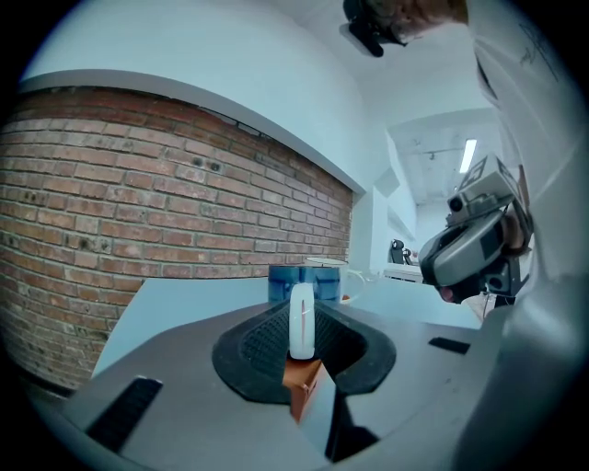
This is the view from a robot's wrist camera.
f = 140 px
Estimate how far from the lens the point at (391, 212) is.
Approximately 1727 mm
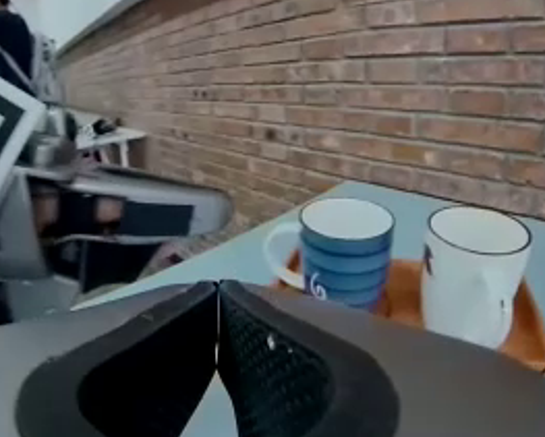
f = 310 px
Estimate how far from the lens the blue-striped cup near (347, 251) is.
Approximately 232 mm
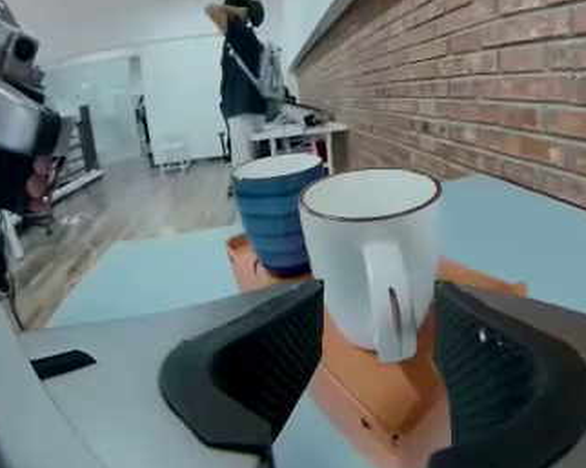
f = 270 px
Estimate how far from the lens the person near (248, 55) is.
Approximately 1489 mm
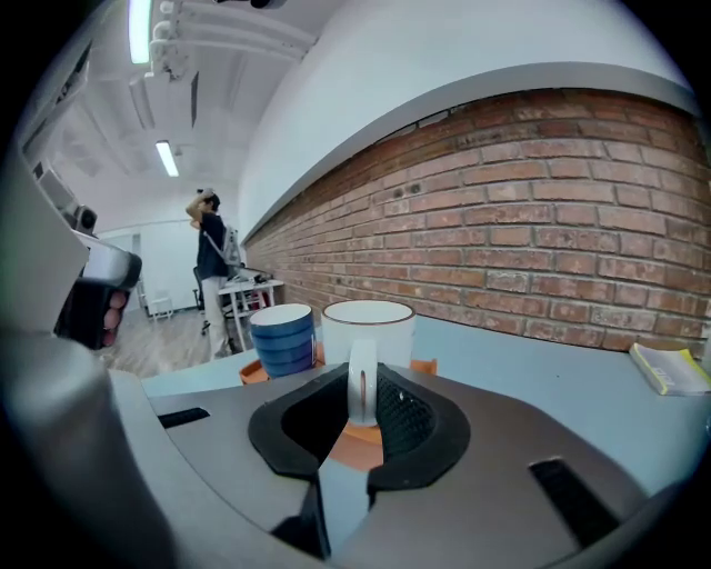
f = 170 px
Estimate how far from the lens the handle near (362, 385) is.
Approximately 92 mm
